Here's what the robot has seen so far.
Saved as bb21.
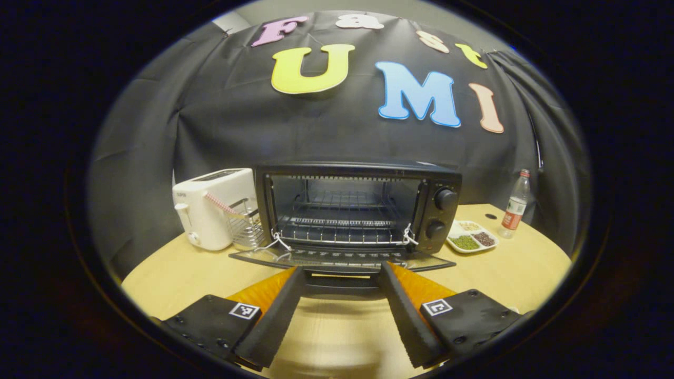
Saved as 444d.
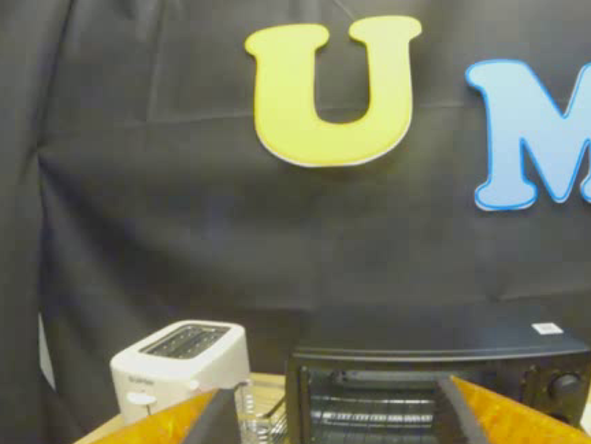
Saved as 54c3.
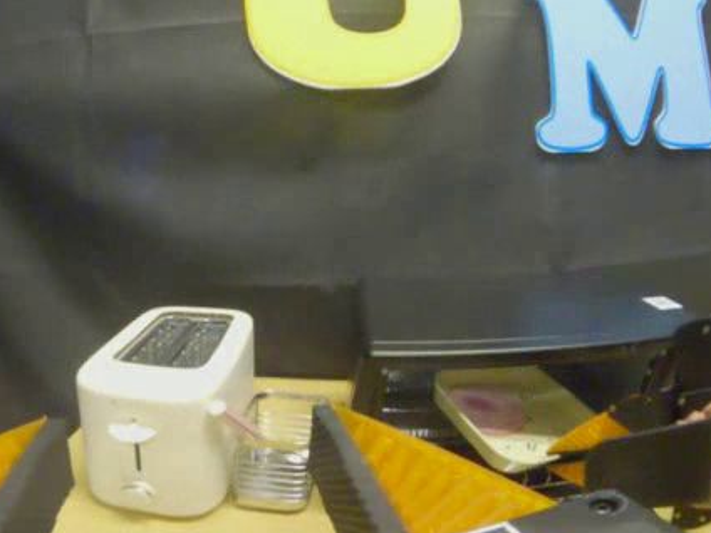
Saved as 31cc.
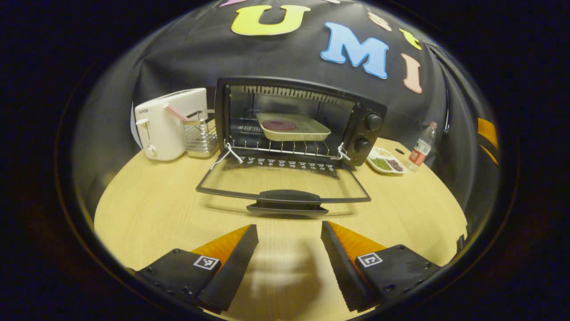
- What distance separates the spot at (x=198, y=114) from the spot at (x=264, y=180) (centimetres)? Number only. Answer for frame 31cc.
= 29.4
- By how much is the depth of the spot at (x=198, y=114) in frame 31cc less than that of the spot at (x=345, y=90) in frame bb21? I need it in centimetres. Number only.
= 16.8
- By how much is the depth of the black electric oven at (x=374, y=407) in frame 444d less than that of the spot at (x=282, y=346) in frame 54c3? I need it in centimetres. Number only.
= 21.1
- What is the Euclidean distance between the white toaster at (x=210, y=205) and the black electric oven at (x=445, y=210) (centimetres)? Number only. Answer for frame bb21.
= 45.4
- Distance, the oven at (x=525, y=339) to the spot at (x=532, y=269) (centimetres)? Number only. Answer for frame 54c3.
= 35.4
